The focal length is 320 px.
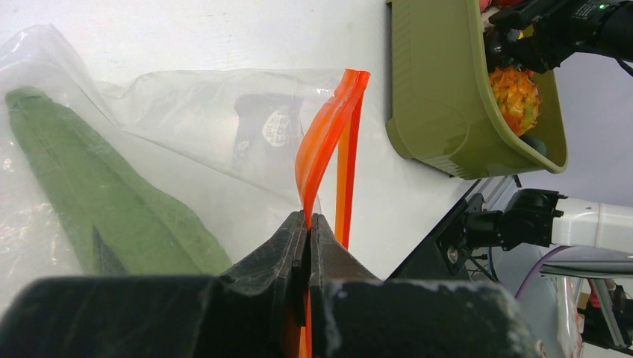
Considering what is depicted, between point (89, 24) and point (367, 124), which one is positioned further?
point (367, 124)

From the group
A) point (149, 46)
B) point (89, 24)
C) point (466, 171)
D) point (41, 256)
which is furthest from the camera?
point (466, 171)

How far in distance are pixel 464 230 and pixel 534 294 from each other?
0.354m

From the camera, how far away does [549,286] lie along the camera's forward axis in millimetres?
817

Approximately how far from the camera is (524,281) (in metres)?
0.704

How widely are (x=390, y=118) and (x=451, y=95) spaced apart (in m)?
0.123

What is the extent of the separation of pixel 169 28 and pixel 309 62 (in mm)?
175

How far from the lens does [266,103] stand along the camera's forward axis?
14.58 inches

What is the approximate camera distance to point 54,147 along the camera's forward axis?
0.240 metres

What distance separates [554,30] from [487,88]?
0.137 metres

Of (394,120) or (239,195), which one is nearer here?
(239,195)

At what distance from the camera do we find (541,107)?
55.2cm

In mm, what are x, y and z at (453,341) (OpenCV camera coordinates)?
(12, 15, 30)

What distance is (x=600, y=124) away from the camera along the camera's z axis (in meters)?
0.661

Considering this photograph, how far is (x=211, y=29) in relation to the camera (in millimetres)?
347

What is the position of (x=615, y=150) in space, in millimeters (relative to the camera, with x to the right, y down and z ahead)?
(609, -67, 662)

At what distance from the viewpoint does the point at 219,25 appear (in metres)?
0.354
